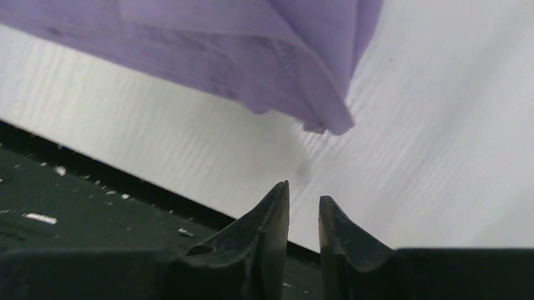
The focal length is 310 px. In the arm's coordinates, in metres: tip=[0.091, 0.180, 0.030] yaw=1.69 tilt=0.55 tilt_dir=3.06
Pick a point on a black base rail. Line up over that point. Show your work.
Black base rail: at (86, 202)
Where the gripper would land: (294, 182)
Offset right in the picture ≈ -0.108 m
Offset up in the picture ≈ -0.005 m
Picture right, in the arm's axes = (cos(yaw), sin(yaw)) = (cos(1.69), sin(1.69)) = (-0.119, 0.993)
Picture up, in the arm's axes = (-sin(yaw), cos(yaw)) = (-0.993, -0.119)
Move = offset right × picture right + offset up × picture up = -0.108 × (-0.119, 0.993) + (-0.005) × (-0.993, -0.119) = (0.018, -0.107) m
Target = tip + move = (0.091, 0.180) + (0.018, -0.107) = (0.109, 0.073) m
Distance to move = √(0.018² + (-0.107)²) = 0.109 m
Lined up already (within 0.02 m)? 0.109 ≥ 0.02, so no
